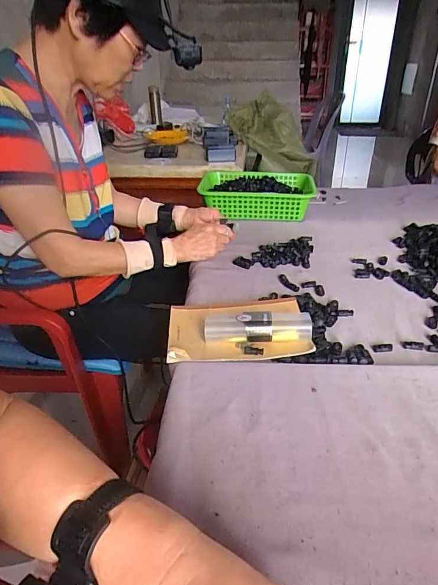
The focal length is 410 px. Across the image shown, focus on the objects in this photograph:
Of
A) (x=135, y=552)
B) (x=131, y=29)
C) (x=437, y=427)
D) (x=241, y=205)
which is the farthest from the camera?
(x=241, y=205)

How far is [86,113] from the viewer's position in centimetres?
87.0

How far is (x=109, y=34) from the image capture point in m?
0.682

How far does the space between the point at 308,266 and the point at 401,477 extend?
0.516 meters

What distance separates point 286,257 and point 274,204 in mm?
210

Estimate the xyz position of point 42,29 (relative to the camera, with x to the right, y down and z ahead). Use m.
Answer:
(-0.292, -0.434, 0.706)

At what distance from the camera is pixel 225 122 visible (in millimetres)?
2611

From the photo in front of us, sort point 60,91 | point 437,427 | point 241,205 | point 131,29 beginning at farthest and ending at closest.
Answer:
point 241,205 → point 60,91 → point 131,29 → point 437,427

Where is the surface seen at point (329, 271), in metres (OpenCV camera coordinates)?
(0.228, -0.044, 0.829)

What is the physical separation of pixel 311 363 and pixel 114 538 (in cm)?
35.6

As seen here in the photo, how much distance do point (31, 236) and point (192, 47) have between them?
1.355 ft

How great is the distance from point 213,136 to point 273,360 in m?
1.941

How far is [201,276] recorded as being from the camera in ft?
2.654

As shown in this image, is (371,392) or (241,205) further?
(241,205)

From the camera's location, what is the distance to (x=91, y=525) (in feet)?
0.864

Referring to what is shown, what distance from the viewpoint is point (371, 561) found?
323 millimetres

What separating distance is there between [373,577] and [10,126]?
71.0 cm

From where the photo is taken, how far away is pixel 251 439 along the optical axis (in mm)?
434

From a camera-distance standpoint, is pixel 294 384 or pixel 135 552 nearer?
pixel 135 552

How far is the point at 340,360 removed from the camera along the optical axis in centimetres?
56.3

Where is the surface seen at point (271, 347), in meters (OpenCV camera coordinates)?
(0.077, 0.081, 0.589)

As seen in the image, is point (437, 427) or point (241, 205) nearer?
point (437, 427)

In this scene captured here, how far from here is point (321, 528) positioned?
0.349 m
